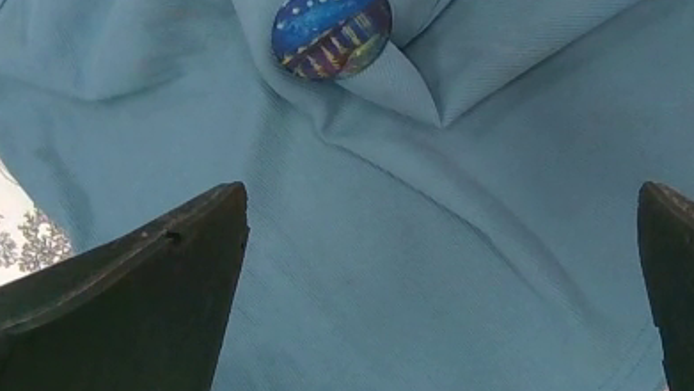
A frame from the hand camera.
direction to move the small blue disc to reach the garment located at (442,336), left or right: right
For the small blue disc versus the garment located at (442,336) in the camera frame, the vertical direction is up.
